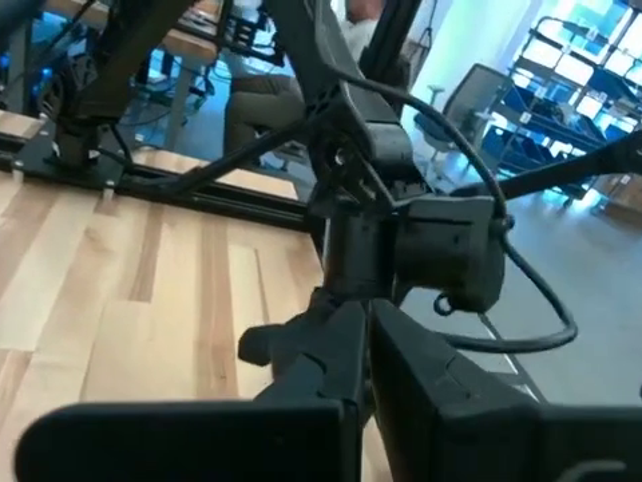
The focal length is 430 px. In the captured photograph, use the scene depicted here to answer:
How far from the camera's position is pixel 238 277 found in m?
0.564

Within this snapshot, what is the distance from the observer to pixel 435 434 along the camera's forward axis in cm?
6.0

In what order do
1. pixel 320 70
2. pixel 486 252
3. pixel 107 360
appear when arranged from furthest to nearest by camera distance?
1. pixel 107 360
2. pixel 320 70
3. pixel 486 252

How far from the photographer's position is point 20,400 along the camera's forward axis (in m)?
0.339

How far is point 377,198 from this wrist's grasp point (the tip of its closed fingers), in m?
0.209

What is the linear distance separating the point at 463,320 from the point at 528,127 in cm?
283.2

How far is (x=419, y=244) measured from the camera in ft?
0.990

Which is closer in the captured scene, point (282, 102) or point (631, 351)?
point (282, 102)

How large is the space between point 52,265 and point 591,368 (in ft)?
8.978

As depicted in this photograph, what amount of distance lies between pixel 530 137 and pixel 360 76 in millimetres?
4597

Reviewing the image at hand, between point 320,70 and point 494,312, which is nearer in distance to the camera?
point 320,70

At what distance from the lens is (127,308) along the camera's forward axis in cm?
45.5

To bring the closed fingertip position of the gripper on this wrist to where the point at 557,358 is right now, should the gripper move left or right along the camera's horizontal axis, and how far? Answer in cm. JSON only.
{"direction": "right", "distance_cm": 130.3}

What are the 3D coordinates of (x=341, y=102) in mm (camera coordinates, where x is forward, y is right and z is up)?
(311, 15, 99)

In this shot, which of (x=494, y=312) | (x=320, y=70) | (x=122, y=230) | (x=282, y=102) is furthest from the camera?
(x=494, y=312)

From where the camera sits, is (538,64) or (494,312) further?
(538,64)

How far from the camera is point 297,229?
2.381 ft

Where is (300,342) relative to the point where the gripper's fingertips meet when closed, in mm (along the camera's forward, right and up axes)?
(175, -26, -46)

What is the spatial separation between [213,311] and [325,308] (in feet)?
0.698

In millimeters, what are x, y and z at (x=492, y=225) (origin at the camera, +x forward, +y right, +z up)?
(286, 115, 10)

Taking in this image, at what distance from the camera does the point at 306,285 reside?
1.978 ft

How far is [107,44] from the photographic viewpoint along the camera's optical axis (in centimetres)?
49.0

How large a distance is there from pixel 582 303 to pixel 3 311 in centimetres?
351.6

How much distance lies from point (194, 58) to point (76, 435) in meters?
1.933

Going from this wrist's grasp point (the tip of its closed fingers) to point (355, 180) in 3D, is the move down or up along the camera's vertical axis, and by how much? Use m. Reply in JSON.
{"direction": "up", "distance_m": 0.064}

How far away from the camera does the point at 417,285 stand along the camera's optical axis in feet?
1.033

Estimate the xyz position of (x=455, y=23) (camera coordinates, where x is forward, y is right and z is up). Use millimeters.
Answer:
(4098, 1284, 2075)
